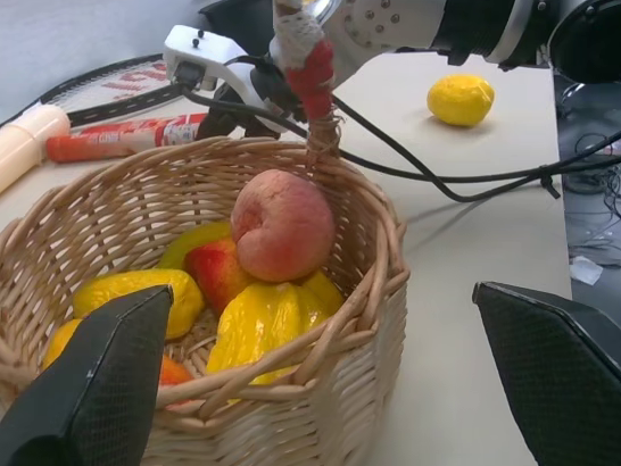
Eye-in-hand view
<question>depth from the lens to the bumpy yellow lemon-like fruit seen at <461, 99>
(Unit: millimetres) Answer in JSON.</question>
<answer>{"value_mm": 432}</answer>
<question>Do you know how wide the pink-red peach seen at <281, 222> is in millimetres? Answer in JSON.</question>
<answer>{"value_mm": 51}</answer>
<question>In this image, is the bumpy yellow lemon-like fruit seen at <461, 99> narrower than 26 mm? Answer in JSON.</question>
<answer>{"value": false}</answer>
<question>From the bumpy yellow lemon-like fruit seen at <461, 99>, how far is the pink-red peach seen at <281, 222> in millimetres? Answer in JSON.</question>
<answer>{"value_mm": 317}</answer>
